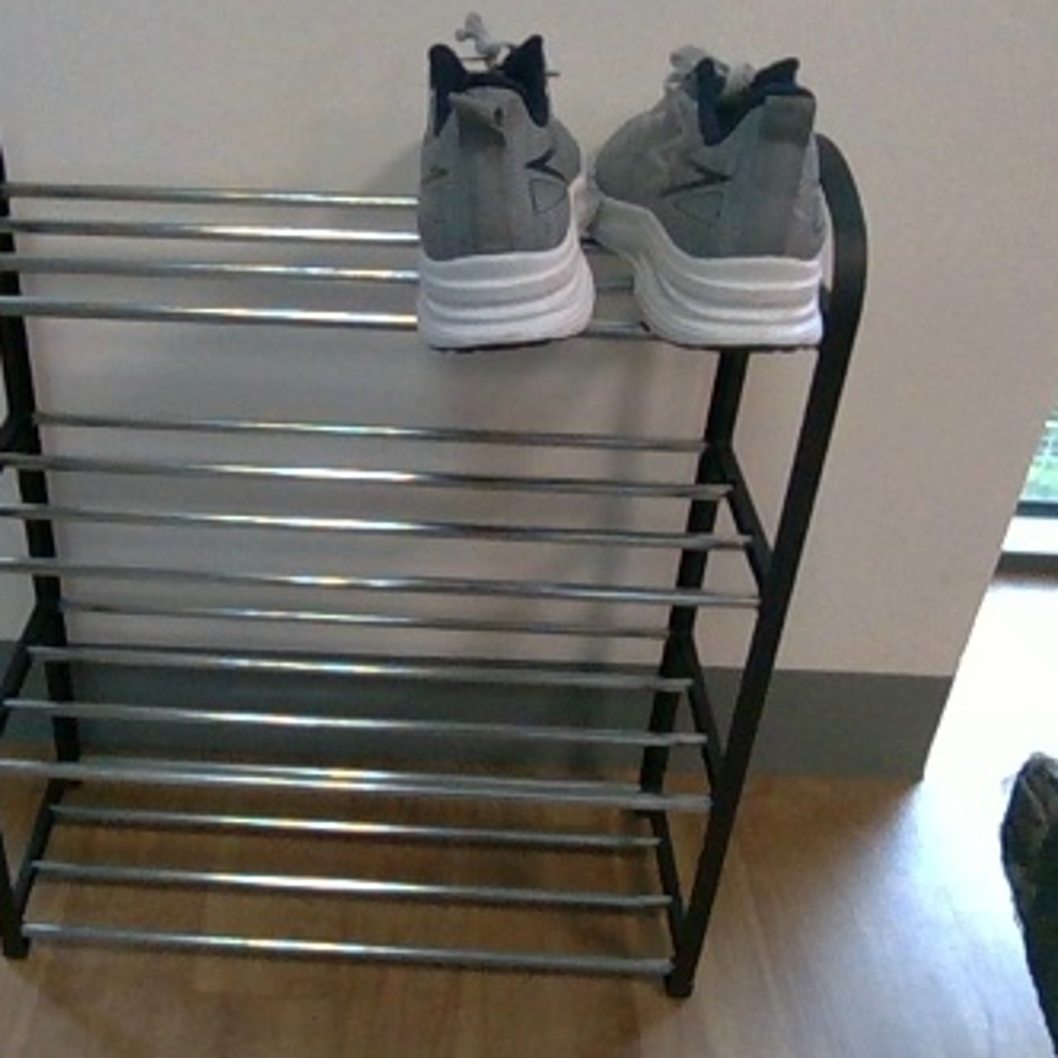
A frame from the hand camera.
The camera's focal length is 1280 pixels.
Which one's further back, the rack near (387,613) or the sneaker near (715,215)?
The rack
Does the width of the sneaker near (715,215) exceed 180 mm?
No
